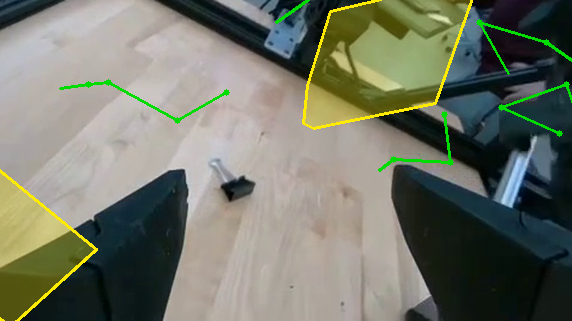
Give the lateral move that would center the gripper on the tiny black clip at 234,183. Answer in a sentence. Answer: The horizontal offset in the image from the tool tip to the tiny black clip at 234,183 is 31 mm left.
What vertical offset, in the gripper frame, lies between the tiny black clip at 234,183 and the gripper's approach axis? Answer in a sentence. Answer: The TCP, moving up or down in the tool frame to center on the tiny black clip at 234,183, needs to go 159 mm down.
